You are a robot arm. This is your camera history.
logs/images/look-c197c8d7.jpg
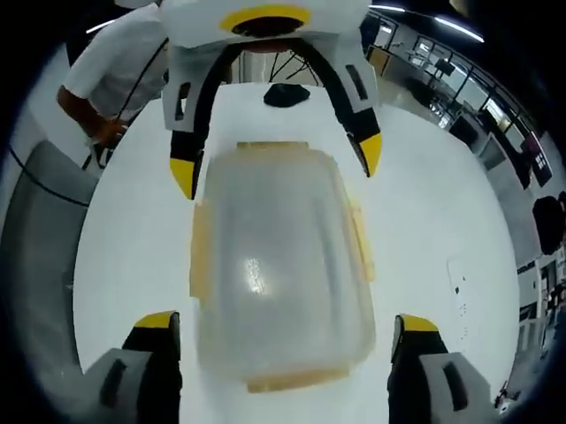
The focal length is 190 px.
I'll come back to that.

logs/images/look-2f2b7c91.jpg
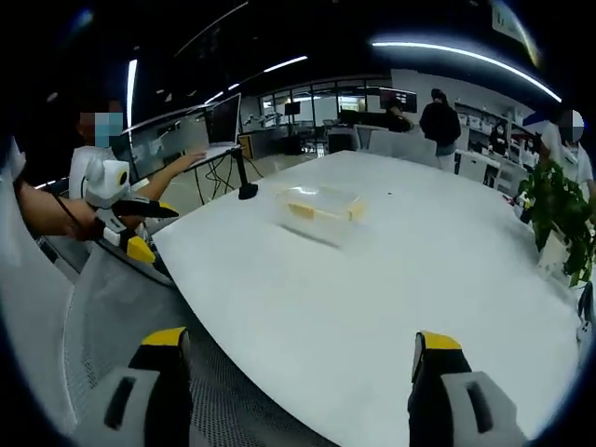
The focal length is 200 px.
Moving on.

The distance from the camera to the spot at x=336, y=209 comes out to 34 cm.
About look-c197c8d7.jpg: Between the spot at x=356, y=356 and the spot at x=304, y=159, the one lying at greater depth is the spot at x=304, y=159.
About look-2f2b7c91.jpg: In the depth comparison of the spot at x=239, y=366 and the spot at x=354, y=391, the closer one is the spot at x=354, y=391.
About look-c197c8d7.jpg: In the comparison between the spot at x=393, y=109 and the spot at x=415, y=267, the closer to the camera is the spot at x=415, y=267.
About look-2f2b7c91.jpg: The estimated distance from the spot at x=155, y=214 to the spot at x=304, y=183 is 50 cm.
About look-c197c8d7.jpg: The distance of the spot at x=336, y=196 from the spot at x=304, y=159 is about 7 cm.
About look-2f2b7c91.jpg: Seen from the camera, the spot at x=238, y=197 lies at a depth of 65 cm.
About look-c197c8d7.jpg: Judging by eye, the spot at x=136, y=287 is 15 cm from the camera.
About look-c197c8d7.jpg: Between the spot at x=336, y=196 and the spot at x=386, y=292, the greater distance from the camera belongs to the spot at x=336, y=196.
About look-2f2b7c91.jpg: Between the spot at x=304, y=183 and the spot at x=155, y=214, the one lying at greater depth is the spot at x=304, y=183.
